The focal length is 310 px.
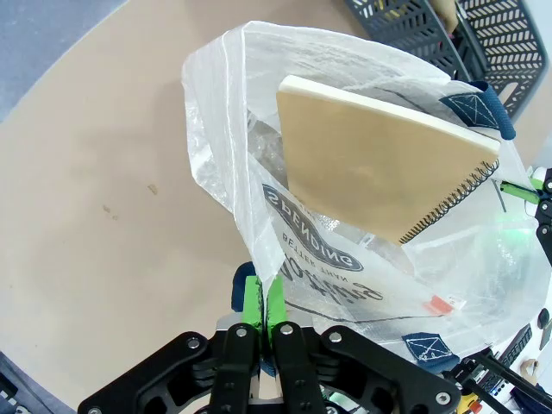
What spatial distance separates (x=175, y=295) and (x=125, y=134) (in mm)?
199

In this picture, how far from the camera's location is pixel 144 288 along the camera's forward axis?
35.2 centimetres

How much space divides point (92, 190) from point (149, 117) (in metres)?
0.103

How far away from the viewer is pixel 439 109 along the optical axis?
156 mm

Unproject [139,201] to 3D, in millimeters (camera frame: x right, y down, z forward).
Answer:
(-152, -11, 327)

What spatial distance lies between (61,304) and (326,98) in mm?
390

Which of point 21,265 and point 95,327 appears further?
point 95,327

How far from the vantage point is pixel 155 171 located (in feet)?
1.064

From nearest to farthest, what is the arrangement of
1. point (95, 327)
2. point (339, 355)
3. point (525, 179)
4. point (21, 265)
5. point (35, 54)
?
point (339, 355) → point (525, 179) → point (21, 265) → point (95, 327) → point (35, 54)

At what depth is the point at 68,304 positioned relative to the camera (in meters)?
0.328

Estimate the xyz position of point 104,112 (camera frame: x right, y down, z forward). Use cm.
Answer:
(-18.5, -10.7, 29.3)

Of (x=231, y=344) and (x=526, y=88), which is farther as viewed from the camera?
(x=526, y=88)

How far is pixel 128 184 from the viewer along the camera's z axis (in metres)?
0.319

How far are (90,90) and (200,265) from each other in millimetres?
240

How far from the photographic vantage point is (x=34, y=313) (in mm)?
316

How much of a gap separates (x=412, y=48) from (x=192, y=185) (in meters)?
0.304

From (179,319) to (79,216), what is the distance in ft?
0.584

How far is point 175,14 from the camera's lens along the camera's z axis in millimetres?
285

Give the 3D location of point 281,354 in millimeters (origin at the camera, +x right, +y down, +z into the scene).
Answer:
(2, 44, 91)

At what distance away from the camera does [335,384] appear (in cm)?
9.9

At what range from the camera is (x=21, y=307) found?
308 millimetres

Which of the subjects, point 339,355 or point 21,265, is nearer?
point 339,355

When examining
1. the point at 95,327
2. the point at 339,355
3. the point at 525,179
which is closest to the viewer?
the point at 339,355
